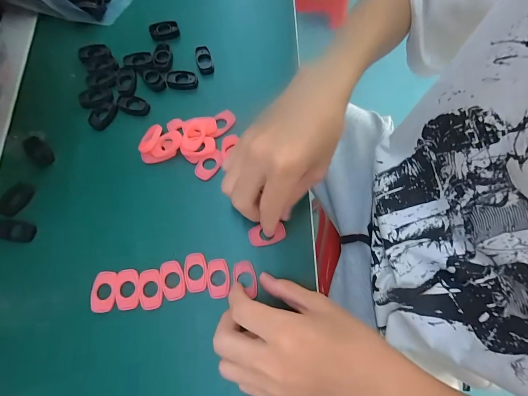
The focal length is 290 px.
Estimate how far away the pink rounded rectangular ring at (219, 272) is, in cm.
24.0
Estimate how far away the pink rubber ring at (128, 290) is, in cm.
23.6
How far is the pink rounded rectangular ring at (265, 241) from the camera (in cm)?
25.1
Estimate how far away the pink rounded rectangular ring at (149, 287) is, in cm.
23.6
